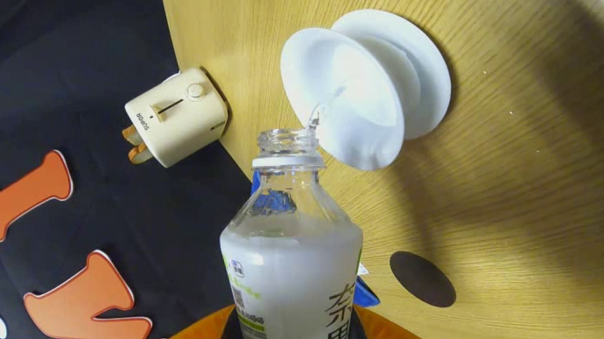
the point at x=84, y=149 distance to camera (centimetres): 50.2
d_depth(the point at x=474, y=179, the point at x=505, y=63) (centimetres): 6.3
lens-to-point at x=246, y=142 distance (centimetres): 52.4
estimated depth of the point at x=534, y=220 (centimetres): 14.0
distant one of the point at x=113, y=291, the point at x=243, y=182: point at x=243, y=182
